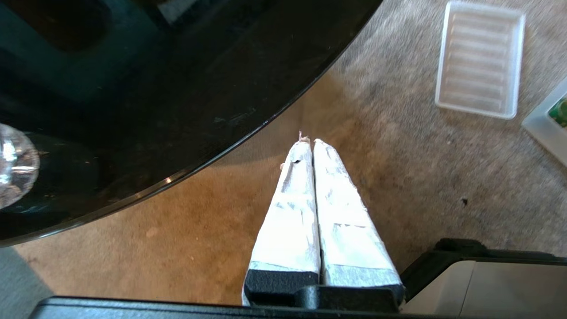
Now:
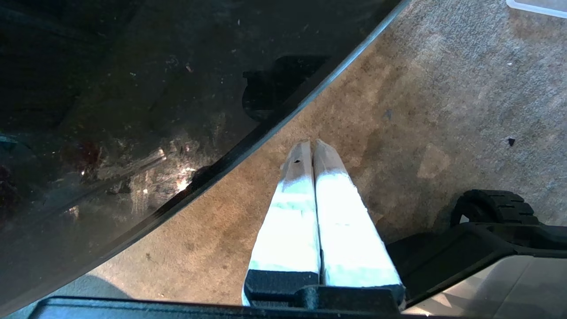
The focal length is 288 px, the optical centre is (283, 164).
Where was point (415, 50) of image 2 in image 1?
[378, 133]
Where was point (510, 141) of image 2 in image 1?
[464, 200]
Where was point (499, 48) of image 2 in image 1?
[439, 132]
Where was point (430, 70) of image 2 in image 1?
[392, 147]
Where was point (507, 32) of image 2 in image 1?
[441, 121]
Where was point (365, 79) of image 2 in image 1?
[344, 154]
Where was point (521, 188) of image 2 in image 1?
[483, 242]
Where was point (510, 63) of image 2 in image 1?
[449, 142]
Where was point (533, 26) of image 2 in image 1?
[458, 118]
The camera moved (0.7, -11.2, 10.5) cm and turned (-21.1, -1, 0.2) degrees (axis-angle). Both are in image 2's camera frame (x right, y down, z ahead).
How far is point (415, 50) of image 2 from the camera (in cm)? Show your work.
Match in image 1: (378, 133)
Lens distortion: small
Corrected for the turn = (378, 133) rotated by (21.1, 1, -0.2) degrees = (395, 15)
Disparity in y = 15 - 50 = -35 px
Pixels from centre = 15 - 164 = -149 px
Depth = (focal length * move down - pixels from centre * move ahead) / disparity = (288 * (-11.2) - (-149) * 10.5) / (-35) = (-3225.6 - (-1564.5)) / (-35) = -1661.1 / (-35) = 47.5 cm
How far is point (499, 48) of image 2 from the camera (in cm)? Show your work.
Match in image 1: (439, 132)
Lens distortion: small
Corrected for the turn = (439, 132) rotated by (21.1, 1, -0.2) degrees = (465, 13)
Disparity in y = 13 - 48 = -35 px
Pixels from centre = 13 - 164 = -151 px
Depth = (focal length * move down - pixels from centre * move ahead) / disparity = (288 * (-11.2) - (-151) * 10.5) / (-35) = (-3225.6 - (-1585.5)) / (-35) = -1640.1 / (-35) = 46.9 cm
